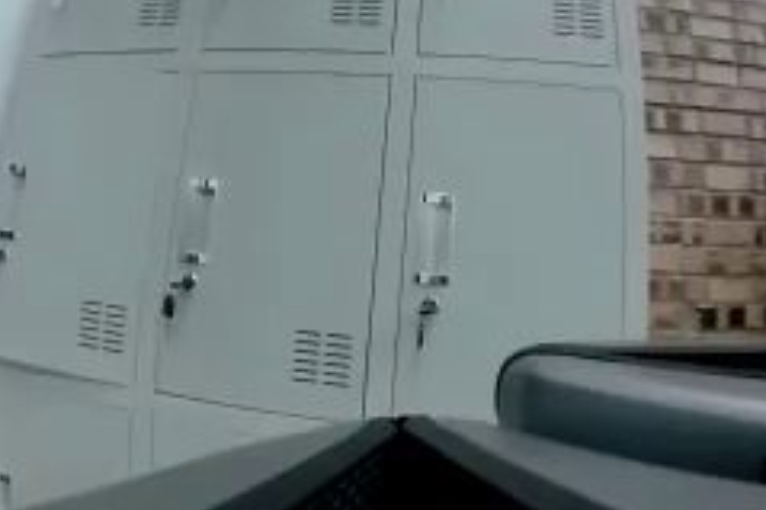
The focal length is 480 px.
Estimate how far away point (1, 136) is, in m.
0.61
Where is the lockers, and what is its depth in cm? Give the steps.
Pixel: (286, 152)
Edge pixels: (257, 407), (292, 75)
Size in the image = √((292 - 257)² + (407 - 75)²) = 334 px
Actual size ≈ 41.0 cm
Distance from the camera = focal length · actual size / size in the image = 480 · 41.0 / 334 = 58.9 cm
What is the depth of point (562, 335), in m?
0.52
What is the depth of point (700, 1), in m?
1.01
